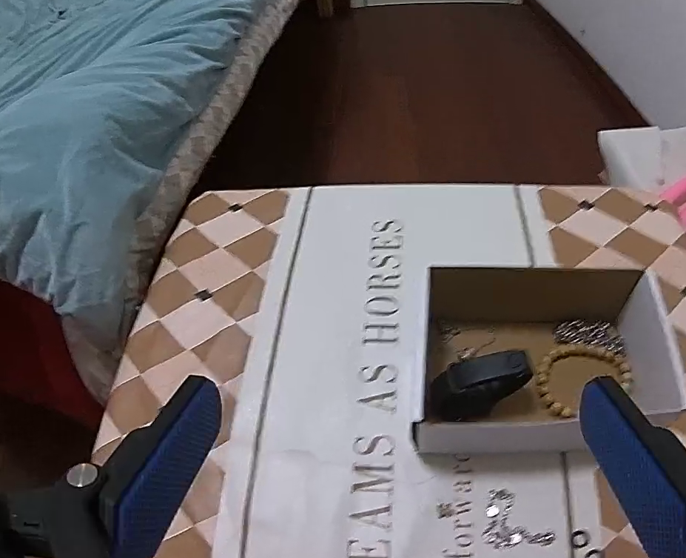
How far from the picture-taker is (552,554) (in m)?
0.24

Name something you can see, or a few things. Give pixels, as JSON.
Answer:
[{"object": "loose chain", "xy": [501, 527]}]

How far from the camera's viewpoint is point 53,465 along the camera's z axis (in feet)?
2.51

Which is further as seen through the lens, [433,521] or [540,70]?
[540,70]

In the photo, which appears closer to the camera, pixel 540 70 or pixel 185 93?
pixel 185 93

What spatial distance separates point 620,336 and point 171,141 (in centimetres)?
57.2

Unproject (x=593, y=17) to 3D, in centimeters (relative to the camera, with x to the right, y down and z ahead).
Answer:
(92.0, -98.2, 130.9)

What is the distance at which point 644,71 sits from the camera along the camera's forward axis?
1.05m

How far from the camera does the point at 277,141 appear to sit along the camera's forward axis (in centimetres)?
134.9

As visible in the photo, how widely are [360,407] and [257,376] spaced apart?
0.291 ft

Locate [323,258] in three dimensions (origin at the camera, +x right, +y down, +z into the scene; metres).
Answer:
(-0.018, -0.019, 0.433)

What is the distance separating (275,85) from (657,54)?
1.33 m

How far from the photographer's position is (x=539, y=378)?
31.9 centimetres

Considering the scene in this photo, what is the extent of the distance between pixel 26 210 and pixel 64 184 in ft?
0.16

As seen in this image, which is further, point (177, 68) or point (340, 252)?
point (177, 68)

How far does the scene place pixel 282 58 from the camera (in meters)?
1.76

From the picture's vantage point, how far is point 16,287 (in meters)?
0.42

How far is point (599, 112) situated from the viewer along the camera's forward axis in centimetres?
129.6
